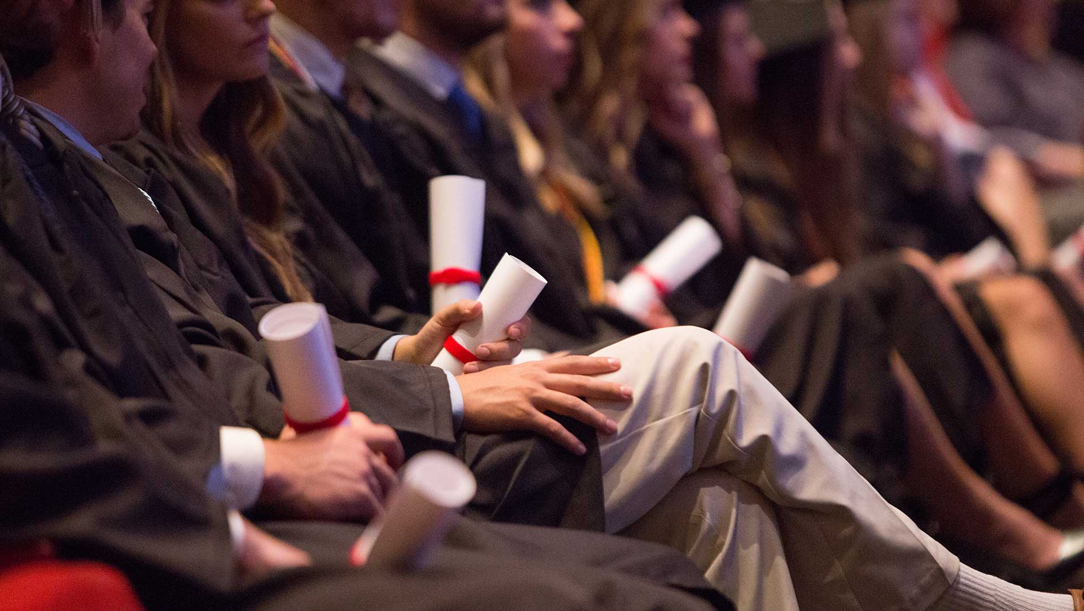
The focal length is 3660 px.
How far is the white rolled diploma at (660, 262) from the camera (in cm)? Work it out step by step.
Edges: (620, 310), (711, 225)
Real span ~ 17.4 cm
Apparent span = sqrt((711 - 620)**2 + (310 - 225)**2) = 125 px
Distance from the camera = focal length * real span / apparent span = 3660 * 17.4 / 125 = 509.5 cm
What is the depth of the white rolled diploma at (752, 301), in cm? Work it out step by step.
Edges: (775, 265), (734, 346)
Real span ~ 11.8 cm
Apparent span = sqrt((775 - 734)**2 + (346 - 265)**2) = 91 px
Distance from the camera = focal length * real span / apparent span = 3660 * 11.8 / 91 = 474.6 cm
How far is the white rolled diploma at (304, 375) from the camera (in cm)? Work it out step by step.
Edges: (288, 303), (320, 429)
Real span ~ 14.3 cm
Apparent span = sqrt((320 - 288)**2 + (429 - 303)**2) = 130 px
Distance from the camera = focal length * real span / apparent span = 3660 * 14.3 / 130 = 402.6 cm
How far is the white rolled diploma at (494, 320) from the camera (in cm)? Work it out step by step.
Edges: (527, 265), (454, 375)
Real span ~ 15.8 cm
Apparent span = sqrt((527 - 454)**2 + (375 - 265)**2) = 132 px
Distance from the camera = focal length * real span / apparent span = 3660 * 15.8 / 132 = 438.1 cm
